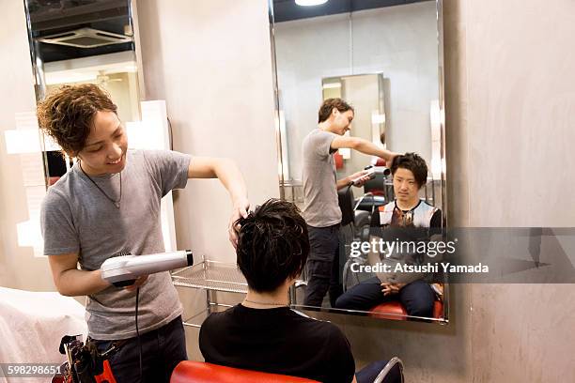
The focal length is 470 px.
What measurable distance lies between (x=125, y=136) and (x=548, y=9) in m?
1.31

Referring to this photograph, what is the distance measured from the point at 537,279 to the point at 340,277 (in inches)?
27.0

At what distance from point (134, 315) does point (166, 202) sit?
850 millimetres

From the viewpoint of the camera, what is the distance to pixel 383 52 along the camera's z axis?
1.67 metres

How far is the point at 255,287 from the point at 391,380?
2.01ft

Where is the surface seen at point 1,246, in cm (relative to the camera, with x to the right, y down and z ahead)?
(-157, 30, 258)

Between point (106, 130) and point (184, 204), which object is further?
point (184, 204)

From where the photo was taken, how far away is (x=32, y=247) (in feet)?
8.21

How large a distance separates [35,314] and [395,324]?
4.38 ft

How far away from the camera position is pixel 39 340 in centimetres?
169

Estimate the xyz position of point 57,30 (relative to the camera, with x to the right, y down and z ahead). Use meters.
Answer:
(-1.07, -0.75, 2.20)

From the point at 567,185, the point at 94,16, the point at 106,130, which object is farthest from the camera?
the point at 94,16

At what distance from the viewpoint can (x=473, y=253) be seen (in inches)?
64.7

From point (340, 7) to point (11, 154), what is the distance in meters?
1.87

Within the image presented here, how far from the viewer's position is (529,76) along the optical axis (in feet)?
4.90

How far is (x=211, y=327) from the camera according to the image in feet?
3.57

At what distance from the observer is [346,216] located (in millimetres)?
1803

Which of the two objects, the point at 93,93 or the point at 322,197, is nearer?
the point at 93,93

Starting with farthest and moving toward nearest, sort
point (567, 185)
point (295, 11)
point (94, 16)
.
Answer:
1. point (94, 16)
2. point (295, 11)
3. point (567, 185)

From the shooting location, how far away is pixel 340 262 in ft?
6.05

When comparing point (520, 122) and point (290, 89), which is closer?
point (520, 122)

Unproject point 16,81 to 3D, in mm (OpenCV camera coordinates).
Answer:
(-1383, -563, 2404)

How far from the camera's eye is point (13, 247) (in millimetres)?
2566
